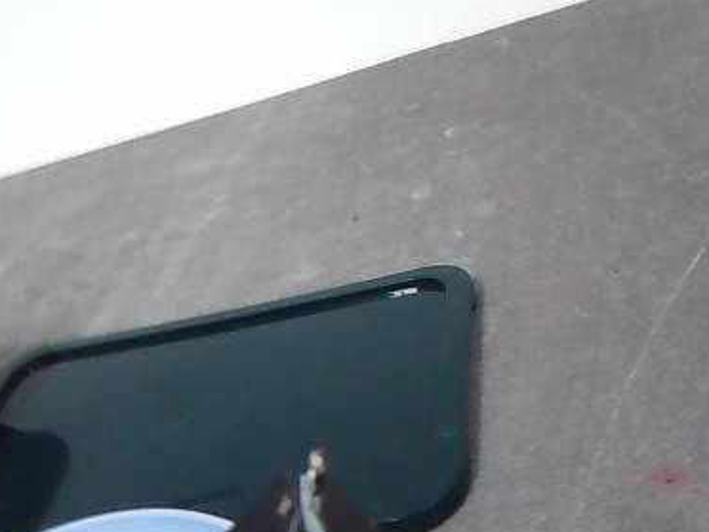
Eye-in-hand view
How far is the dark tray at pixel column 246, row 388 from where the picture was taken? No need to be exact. Looks like 39 cm.
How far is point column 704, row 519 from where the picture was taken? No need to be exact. Looks like 26 cm.
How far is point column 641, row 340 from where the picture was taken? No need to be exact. Looks like 34 cm.
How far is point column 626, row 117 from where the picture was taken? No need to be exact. Looks like 51 cm.
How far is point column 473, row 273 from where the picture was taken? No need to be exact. Looks like 42 cm.
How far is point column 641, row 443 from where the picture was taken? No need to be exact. Looks like 29 cm.
